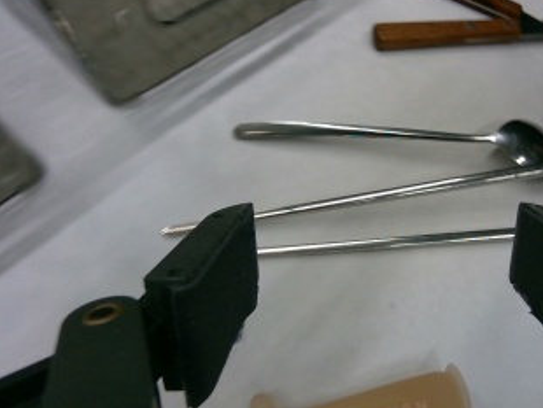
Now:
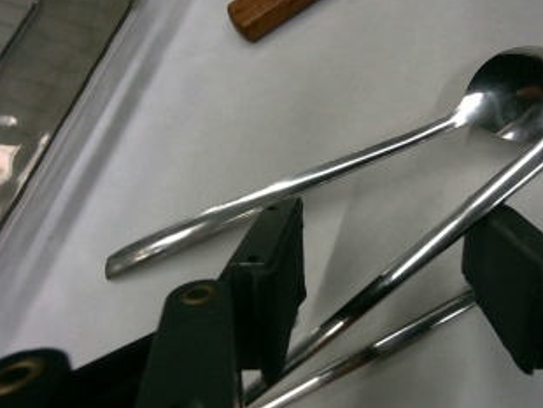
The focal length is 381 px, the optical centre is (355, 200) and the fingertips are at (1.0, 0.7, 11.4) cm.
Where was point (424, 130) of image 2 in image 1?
[470, 136]
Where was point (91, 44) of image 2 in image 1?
[272, 1]
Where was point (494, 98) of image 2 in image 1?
[515, 138]
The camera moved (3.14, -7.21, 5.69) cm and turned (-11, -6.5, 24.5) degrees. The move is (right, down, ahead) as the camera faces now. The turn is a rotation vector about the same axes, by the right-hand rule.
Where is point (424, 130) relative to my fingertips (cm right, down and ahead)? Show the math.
In image 1: (470, 136)
Lens distortion: small
With the camera's turn undone = (470, 136) rotated by (11, 6.5, -24.5) degrees = (469, -2)
Parallax in y = -2 - 130 = -132 px
Pixels from centre = -2 - 200 = -202 px
Depth = (focal length * move down - pixels from centre * move ahead) / parallax = (381 * (-7.21) - (-202) * 5.69) / (-132) = (-2747.01 - (-1149.38)) / (-132) = -1597.63 / (-132) = 12.1 cm
Right of the camera = (x - centre x) * depth / focal length = (424 - 355) * 12.1 / 381 = 2.2 cm
Down from the camera = (y - centre y) * depth / focal length = (130 - 200) * 12.1 / 381 = -2.2 cm
From the fingertips = (right, down, depth) - fingertips = (2.2, -2.2, 12.1) - (1.0, 0.7, 11.4) = (1.2, -2.9, 0.7) cm
Between the fingers? no
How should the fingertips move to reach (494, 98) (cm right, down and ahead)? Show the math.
In image 1: (515, 138)
Lens distortion: small
With the camera's turn undone = (515, 138) rotated by (11, 6.5, -24.5) degrees = (518, -24)
Parallax in y = -24 - 98 = -122 px
Pixels from centre = -24 - 200 = -224 px
Depth = (focal length * move down - pixels from centre * move ahead) / parallax = (381 * (-7.21) - (-224) * 5.69) / (-122) = (-2747.01 - (-1274.56)) / (-122) = -1472.45 / (-122) = 12.1 cm
Right of the camera = (x - centre x) * depth / focal length = (494 - 355) * 12.1 / 381 = 4.4 cm
Down from the camera = (y - centre y) * depth / focal length = (98 - 200) * 12.1 / 381 = -3.2 cm
From the fingertips = (right, down, depth) - fingertips = (4.4, -3.2, 12.1) - (1.0, 0.7, 11.4) = (3.4, -3.9, 0.7) cm
Between the fingers? no
